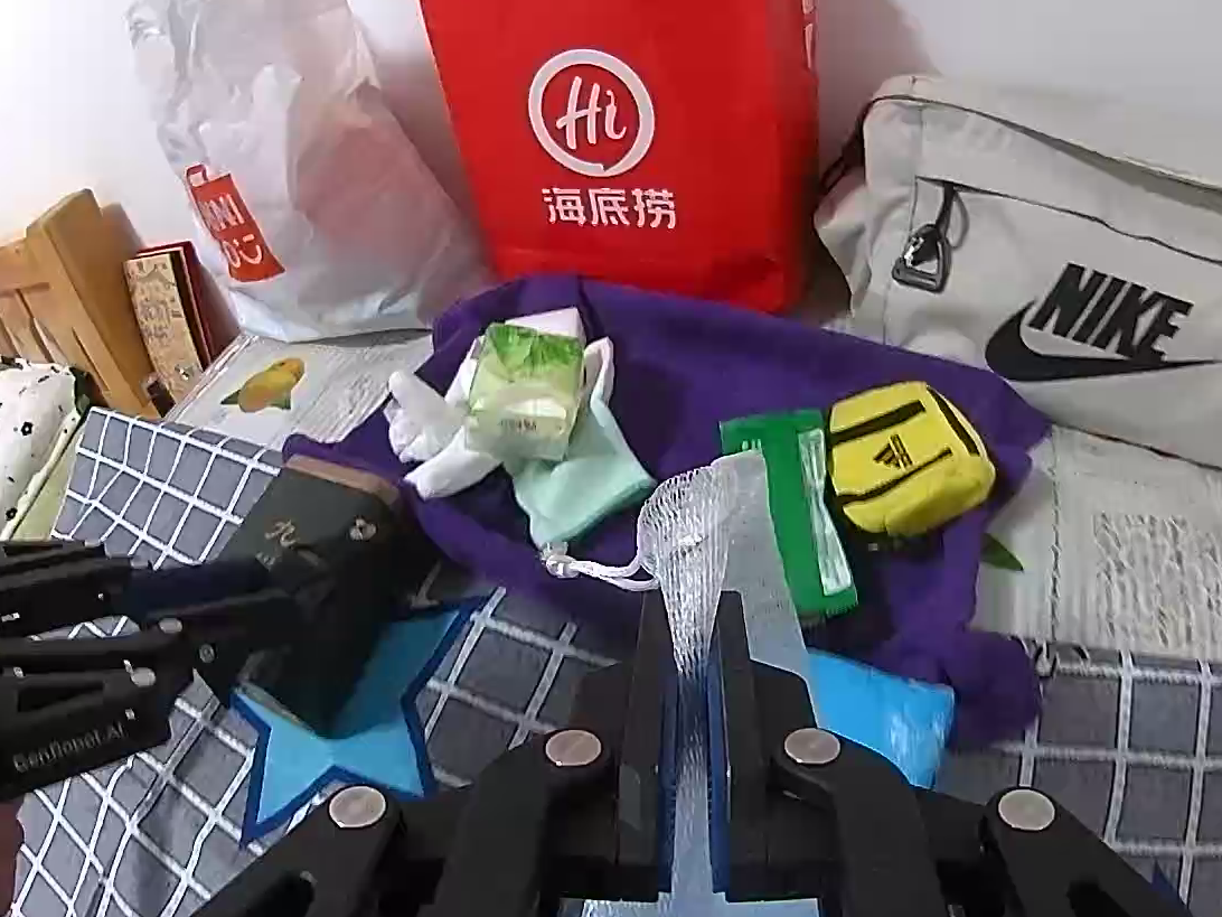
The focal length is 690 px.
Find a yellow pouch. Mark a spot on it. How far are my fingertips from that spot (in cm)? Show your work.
Where the fingertips would meet: at (696, 624), depth ≈ 12.9 cm
Yellow pouch: at (909, 464), depth ≈ 32.4 cm
Ahead = object depth − fingertip depth = 32.4 − 12.9 = 19.5 cm
Right of the fingertips ≈ 10.5 cm
Down from the fingertips ≈ -2.2 cm
Distance = √(ahead² + right² + down²) = √(19.5² + 10.5² + (-2.2)²) = 22.3 cm
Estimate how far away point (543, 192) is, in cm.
43.4
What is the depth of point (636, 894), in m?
0.066
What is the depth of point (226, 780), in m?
0.251
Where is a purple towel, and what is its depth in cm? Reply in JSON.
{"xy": [697, 363], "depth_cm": 43.5}
